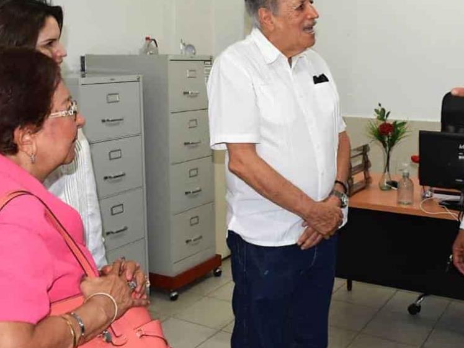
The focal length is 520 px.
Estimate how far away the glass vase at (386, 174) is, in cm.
329.1
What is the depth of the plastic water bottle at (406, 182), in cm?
289.1
